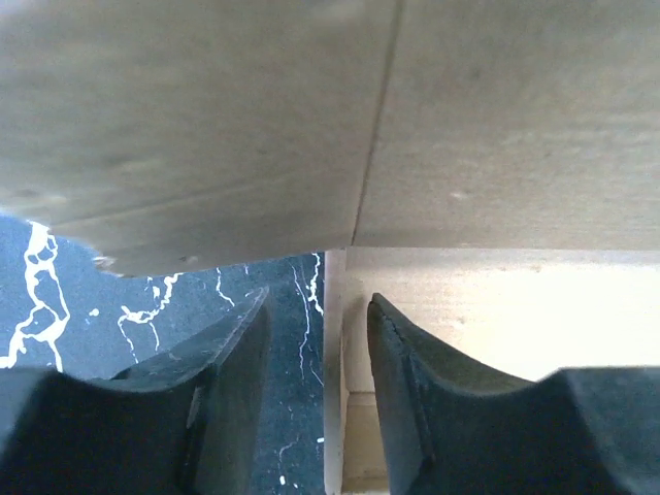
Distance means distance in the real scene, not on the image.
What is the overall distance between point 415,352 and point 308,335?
0.102 meters

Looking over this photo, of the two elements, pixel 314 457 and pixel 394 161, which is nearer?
pixel 394 161

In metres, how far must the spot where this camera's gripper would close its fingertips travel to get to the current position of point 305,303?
0.036

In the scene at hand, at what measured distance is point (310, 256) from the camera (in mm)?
183

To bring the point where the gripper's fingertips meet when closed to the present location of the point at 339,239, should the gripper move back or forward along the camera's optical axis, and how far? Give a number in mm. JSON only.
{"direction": "back", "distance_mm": 49}

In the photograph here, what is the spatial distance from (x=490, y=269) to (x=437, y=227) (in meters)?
0.083

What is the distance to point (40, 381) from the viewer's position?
0.115 ft

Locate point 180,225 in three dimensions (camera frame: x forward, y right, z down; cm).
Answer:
(8.4, -2.9, -0.5)

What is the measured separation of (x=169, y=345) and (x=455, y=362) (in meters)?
0.148

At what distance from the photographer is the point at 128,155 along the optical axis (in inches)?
2.40

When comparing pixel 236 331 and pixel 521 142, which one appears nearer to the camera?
pixel 521 142

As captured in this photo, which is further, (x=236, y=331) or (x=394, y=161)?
(x=236, y=331)

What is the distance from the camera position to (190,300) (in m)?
0.188

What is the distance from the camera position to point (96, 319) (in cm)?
19.1

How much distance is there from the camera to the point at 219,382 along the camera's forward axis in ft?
0.264

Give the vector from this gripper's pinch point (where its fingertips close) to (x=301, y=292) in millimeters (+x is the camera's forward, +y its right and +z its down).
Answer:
(35, -8, 0)

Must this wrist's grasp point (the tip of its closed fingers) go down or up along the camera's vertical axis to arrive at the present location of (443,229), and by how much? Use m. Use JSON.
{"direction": "up", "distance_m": 0.024}

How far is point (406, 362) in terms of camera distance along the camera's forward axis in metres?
0.084

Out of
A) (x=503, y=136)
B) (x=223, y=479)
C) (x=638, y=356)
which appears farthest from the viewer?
(x=638, y=356)

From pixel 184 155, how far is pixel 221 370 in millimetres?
43

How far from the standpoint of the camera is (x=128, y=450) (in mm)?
51

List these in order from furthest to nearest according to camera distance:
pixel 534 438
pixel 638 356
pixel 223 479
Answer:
pixel 638 356, pixel 223 479, pixel 534 438

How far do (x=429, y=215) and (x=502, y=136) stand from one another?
28mm

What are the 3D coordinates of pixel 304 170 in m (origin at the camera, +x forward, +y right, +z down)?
(0.069, -0.003, -0.014)

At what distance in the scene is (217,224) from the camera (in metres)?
0.085

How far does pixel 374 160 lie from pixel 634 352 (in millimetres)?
163

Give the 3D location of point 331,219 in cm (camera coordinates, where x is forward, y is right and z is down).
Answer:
(8.8, 0.2, -0.7)
